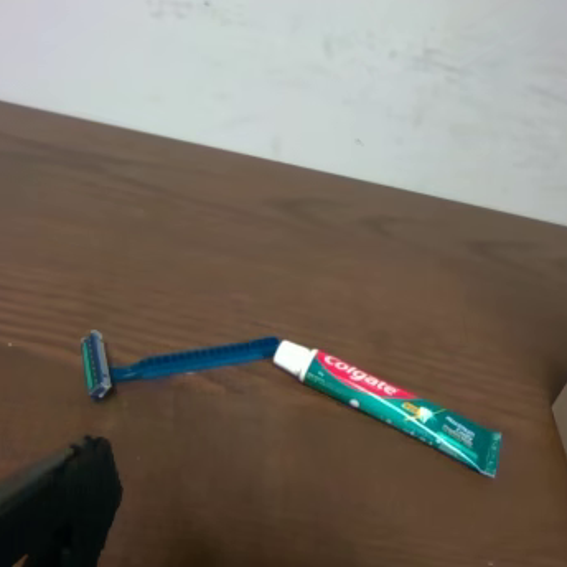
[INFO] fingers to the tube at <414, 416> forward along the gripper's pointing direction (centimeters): 17.4
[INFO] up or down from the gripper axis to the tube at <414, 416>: down
